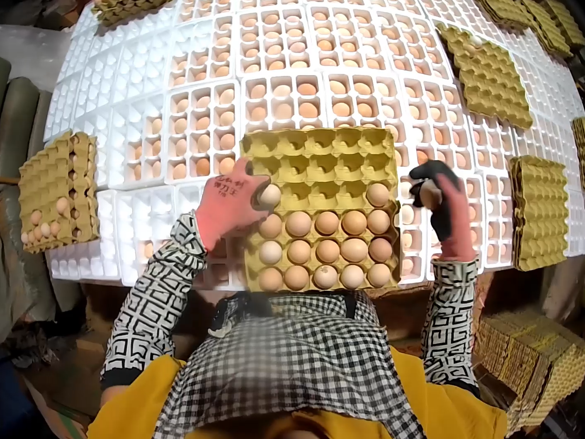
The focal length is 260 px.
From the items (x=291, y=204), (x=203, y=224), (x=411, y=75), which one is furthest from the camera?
(x=411, y=75)

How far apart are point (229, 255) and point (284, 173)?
0.700 ft

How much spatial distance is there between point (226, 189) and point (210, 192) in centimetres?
2.5

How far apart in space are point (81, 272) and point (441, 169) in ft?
2.80

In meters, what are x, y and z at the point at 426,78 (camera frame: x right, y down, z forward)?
(0.346, -0.356, 0.503)

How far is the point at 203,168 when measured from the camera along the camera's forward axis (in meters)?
0.55

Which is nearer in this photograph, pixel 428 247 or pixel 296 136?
pixel 296 136

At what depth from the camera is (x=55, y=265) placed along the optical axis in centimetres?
53.7

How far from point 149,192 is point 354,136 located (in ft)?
1.52

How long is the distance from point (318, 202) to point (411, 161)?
9.79 inches

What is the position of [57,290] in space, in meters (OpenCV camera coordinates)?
(-1.198, 0.345, 0.845)

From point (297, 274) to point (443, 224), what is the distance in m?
0.26

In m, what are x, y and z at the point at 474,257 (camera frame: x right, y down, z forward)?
(0.266, 0.048, 0.296)

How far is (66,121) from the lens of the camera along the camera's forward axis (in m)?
0.52

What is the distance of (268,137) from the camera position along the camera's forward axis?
0.44 metres

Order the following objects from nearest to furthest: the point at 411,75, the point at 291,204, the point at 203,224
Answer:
the point at 203,224 < the point at 291,204 < the point at 411,75

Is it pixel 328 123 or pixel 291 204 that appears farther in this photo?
pixel 328 123

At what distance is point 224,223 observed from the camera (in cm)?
34.7

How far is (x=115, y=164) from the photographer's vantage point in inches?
20.66

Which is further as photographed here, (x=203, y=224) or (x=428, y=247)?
(x=428, y=247)

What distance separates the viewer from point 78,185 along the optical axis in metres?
0.45

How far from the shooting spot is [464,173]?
19.67 inches

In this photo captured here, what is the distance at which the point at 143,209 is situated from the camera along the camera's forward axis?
52.7 cm
